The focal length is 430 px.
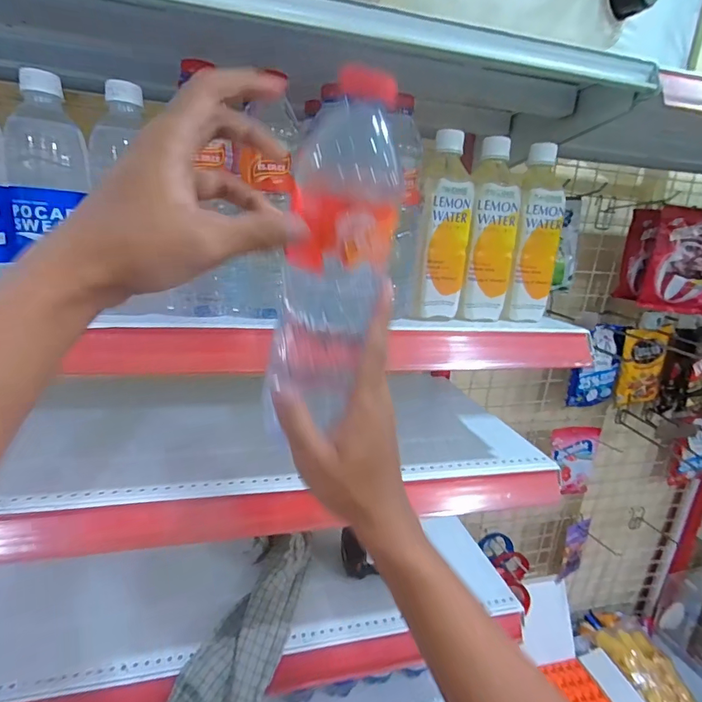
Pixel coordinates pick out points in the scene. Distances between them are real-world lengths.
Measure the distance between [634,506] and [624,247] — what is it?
2.529 feet

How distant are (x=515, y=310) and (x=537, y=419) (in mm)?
639

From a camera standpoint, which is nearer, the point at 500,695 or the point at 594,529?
the point at 500,695

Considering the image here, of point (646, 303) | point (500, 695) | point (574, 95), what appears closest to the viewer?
point (500, 695)

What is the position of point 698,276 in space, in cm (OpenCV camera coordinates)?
(68.0, -14.6, 83.9)

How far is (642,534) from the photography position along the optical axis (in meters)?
1.252

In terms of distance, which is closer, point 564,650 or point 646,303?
point 646,303

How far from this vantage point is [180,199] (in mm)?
214

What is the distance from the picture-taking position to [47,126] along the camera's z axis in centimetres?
36.8

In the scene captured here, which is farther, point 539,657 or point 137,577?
point 539,657

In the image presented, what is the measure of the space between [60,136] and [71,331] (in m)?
0.275

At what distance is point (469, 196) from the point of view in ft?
1.542

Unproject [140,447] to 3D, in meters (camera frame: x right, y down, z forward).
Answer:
(-0.245, 0.112, 0.497)

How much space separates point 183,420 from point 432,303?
0.337m

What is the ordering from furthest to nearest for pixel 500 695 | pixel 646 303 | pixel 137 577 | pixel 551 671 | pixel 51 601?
pixel 551 671, pixel 646 303, pixel 137 577, pixel 51 601, pixel 500 695

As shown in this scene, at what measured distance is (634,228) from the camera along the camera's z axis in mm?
912

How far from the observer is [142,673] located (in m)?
0.502

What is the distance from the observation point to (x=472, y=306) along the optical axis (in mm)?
504

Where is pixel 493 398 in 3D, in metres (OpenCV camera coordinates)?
(0.358, 0.120, 1.080)

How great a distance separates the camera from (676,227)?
2.722ft

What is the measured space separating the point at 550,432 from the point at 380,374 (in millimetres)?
904

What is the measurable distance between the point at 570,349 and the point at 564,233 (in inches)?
17.76

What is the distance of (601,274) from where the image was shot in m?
0.944
